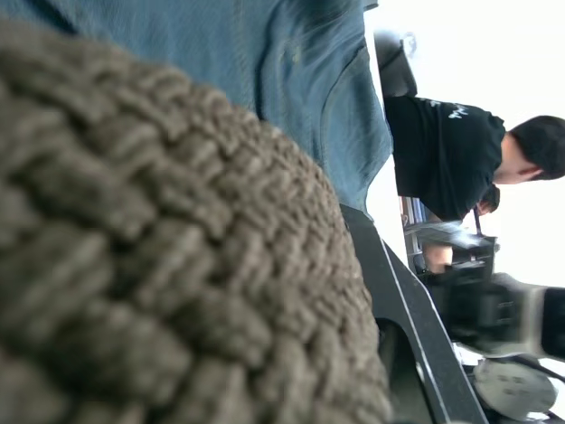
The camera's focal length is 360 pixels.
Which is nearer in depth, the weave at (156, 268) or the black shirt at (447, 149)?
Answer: weave
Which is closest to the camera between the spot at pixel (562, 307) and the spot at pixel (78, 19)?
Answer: spot at pixel (78, 19)
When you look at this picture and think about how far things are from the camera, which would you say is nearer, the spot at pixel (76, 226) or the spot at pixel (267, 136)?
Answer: spot at pixel (76, 226)
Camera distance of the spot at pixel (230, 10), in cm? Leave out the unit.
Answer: 20.9
